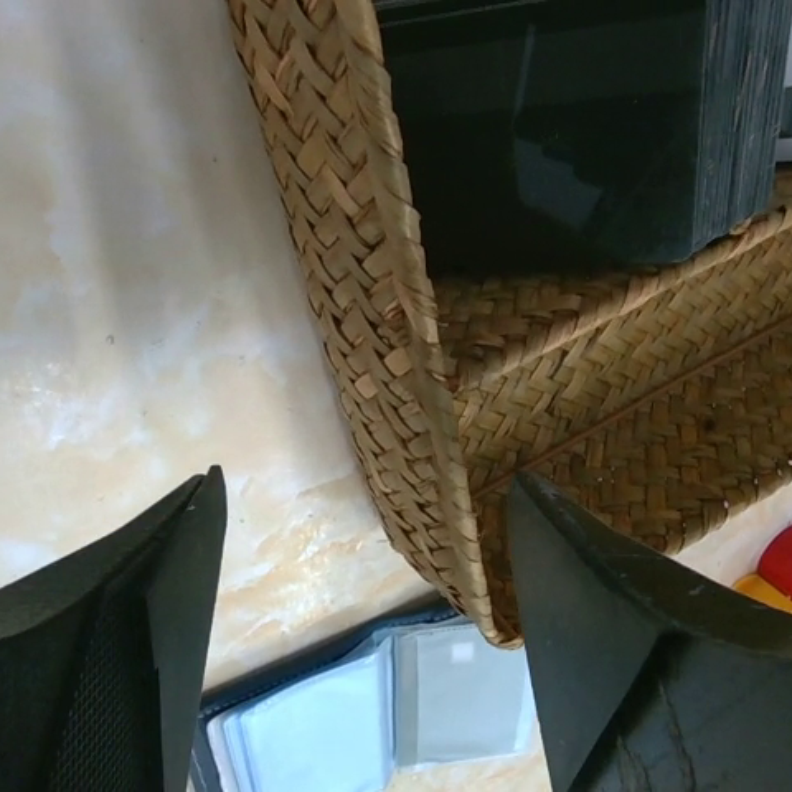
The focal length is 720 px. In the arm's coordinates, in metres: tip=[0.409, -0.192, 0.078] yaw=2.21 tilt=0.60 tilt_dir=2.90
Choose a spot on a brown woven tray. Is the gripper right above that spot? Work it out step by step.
Brown woven tray: pixel (670, 386)
Spot straight below the gripper: (266, 376)
Offset right in the image ≈ 0.159 m
Offset up in the image ≈ -0.039 m
Image right, in the arm's axes = (cos(yaw), sin(yaw)) = (cos(2.21), sin(2.21)) = (-0.597, 0.803)
Image up, in the arm's axes = (-sin(yaw), cos(yaw)) = (-0.803, -0.597)
Move = offset right · image right + offset up · image up = 0.159 · (-0.597, 0.803) + (-0.039) · (-0.803, -0.597) = (-0.064, 0.151) m
Target = tip + move = (0.409, -0.192) + (-0.064, 0.151) = (0.345, -0.041) m
Length of the move = √((-0.064)² + 0.151²) = 0.164 m
Lined up (within 0.02 m)? 0.164 ≥ 0.02, so no
